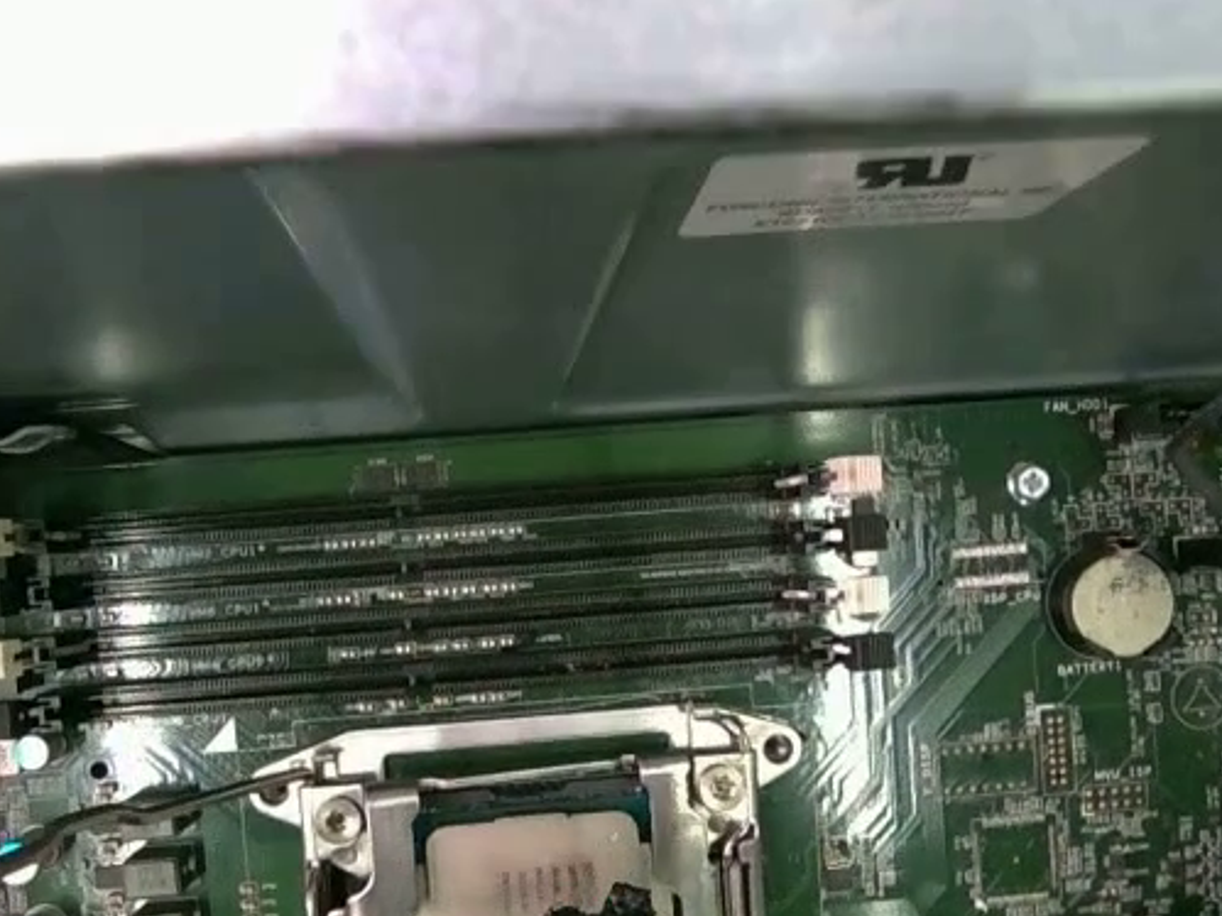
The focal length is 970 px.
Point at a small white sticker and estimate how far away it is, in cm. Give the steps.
Location: (978, 180)
Endpoints: (697, 197), (1098, 175)
Apparent size = √((1098 - 697)² + (197 - 175)²) = 402 px
Actual size ≈ 3.0 cm
Depth = focal length × actual size / apparent size = 970 × 3.0 / 402 = 7.2 cm
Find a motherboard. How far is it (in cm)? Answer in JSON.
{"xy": [970, 608], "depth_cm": 18.6}
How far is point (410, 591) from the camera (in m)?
0.18
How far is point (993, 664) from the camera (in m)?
0.19
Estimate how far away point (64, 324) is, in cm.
9.9
